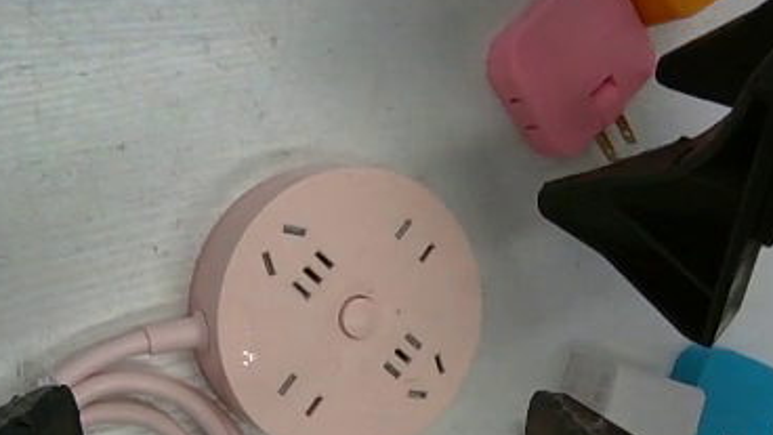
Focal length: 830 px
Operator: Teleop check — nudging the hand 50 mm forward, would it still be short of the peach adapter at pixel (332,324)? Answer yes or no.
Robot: yes
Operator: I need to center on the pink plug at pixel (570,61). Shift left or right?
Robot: The answer is right.
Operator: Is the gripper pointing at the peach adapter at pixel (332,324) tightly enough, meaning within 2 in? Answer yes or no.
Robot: no
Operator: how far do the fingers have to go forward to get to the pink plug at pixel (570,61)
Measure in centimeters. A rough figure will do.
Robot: 20 cm more.
